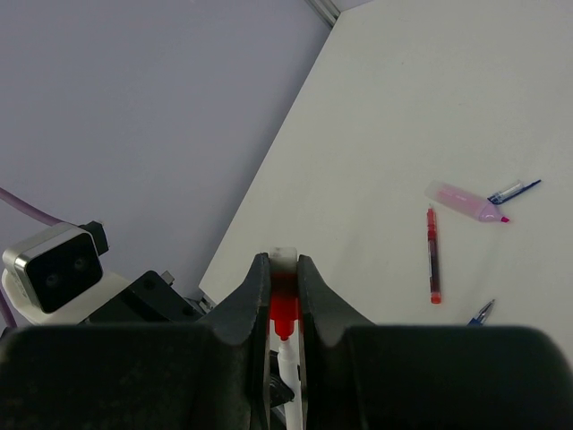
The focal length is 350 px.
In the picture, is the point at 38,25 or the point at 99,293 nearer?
the point at 99,293

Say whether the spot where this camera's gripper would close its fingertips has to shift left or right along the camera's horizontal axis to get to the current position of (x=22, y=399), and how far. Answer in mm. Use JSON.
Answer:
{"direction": "left", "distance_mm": 22}

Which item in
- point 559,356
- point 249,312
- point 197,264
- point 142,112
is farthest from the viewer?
point 197,264

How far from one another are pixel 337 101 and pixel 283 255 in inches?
22.95

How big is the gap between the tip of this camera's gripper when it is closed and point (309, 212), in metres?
0.442

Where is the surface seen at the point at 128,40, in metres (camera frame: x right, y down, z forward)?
(-0.282, -0.310, 0.605)

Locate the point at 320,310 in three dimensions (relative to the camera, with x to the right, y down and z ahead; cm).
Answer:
(0.8, 2.3, 8.8)

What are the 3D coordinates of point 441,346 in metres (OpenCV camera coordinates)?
(0.015, 0.012, 0.033)

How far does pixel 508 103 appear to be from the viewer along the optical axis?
415 millimetres

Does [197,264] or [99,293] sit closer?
[99,293]

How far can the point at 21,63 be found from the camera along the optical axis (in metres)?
0.532

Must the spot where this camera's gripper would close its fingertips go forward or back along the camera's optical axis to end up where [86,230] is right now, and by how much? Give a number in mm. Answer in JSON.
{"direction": "forward", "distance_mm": 73}

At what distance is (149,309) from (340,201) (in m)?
0.379

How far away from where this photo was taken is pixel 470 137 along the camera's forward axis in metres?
0.432

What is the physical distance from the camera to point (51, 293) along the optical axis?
0.206m

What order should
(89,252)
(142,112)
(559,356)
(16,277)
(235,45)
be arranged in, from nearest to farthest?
(559,356) < (16,277) < (89,252) < (142,112) < (235,45)

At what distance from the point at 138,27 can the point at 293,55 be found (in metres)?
0.334

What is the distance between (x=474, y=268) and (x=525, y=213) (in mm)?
75

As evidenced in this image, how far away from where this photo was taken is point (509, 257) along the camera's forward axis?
0.345 m

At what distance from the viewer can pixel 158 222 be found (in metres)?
0.706

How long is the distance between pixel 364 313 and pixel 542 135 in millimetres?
280

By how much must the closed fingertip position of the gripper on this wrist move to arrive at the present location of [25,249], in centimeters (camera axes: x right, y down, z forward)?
(-15.1, -0.2, 5.0)

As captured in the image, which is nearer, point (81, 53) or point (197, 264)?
point (81, 53)

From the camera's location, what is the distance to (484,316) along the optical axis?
0.336 metres

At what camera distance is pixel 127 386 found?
0.102 ft

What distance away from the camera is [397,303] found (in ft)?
1.348

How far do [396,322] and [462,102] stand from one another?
299 mm
